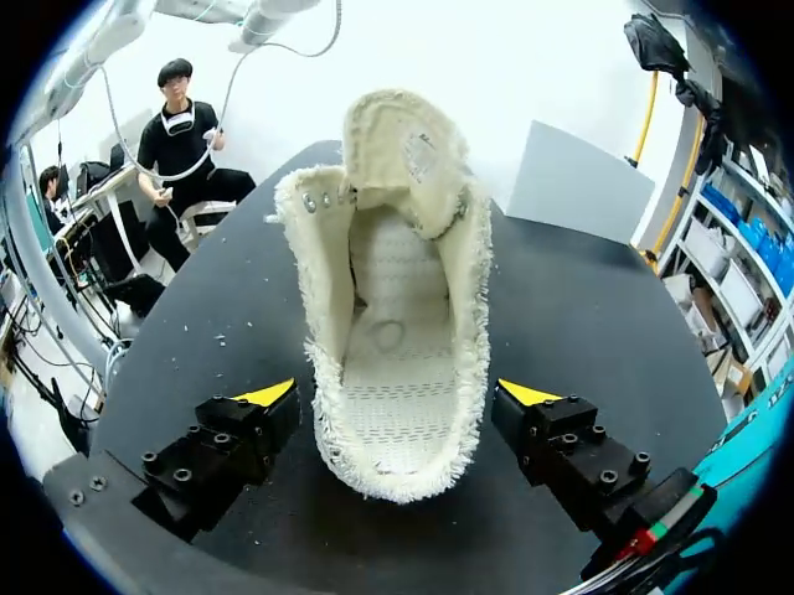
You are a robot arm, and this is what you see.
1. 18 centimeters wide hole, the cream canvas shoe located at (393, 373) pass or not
yes
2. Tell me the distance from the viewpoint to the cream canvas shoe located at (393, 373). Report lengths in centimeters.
That's 14.1 centimeters.
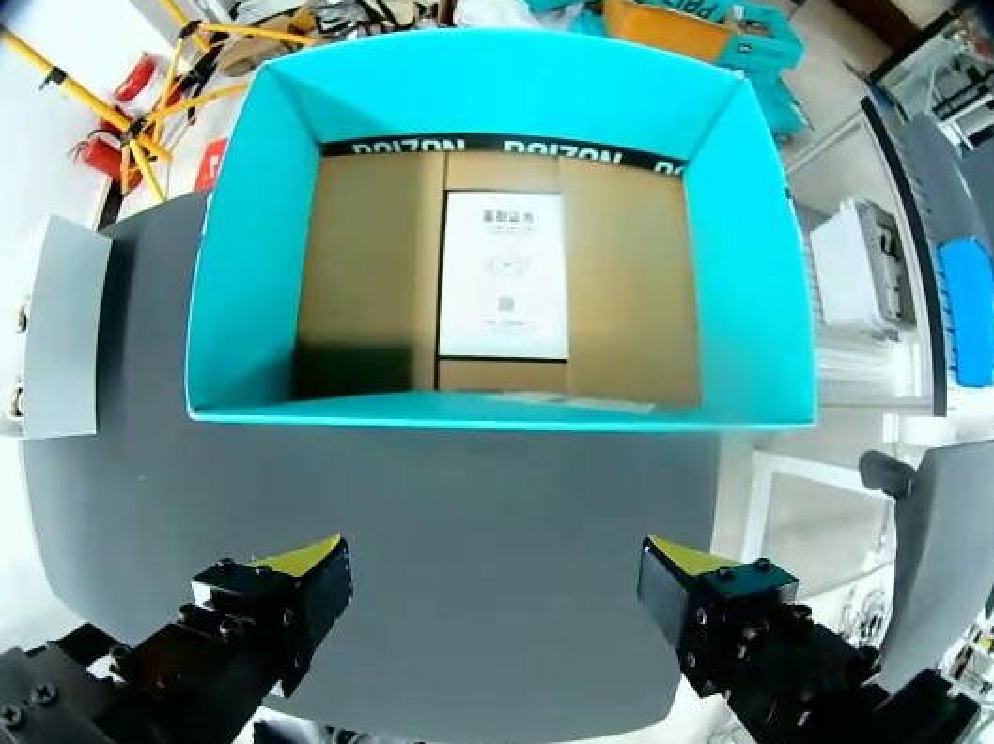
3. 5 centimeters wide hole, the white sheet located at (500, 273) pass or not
no
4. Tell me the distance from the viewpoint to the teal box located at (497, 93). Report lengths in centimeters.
That's 25.6 centimeters.
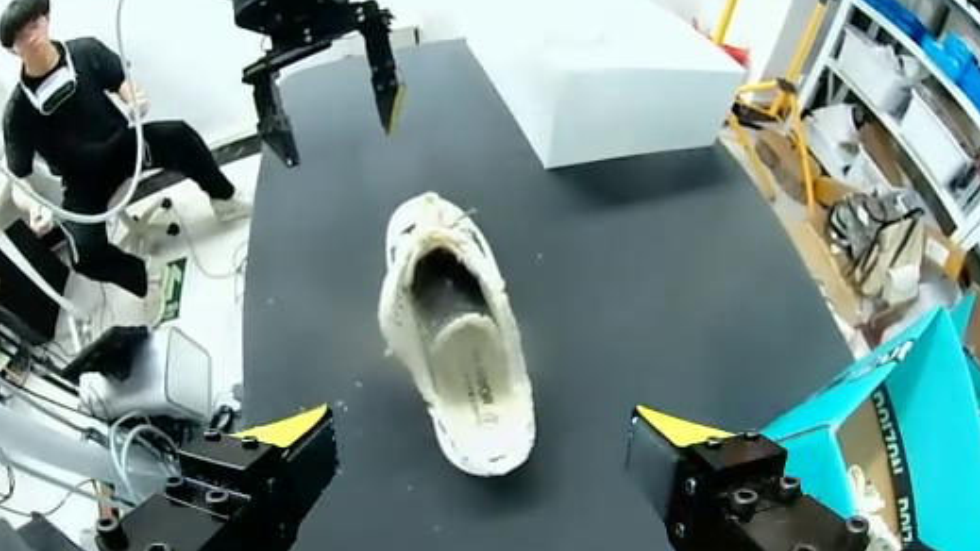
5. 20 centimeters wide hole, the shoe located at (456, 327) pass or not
yes
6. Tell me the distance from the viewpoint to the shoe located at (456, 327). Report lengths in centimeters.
That's 27.3 centimeters.
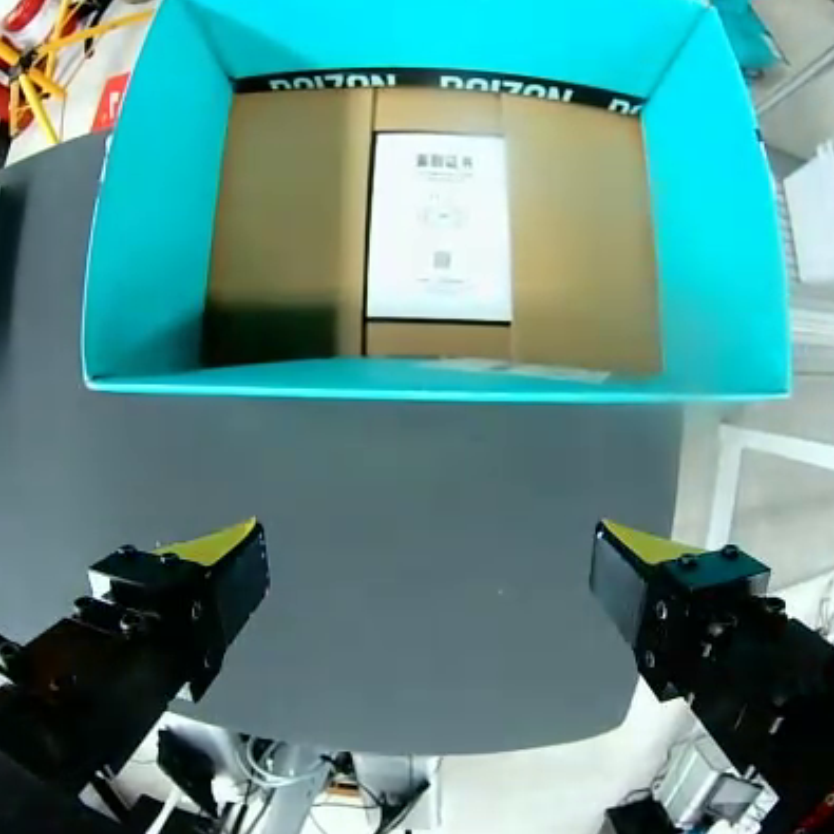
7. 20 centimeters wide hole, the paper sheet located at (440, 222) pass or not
yes
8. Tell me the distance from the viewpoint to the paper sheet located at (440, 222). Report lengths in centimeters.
That's 34.7 centimeters.
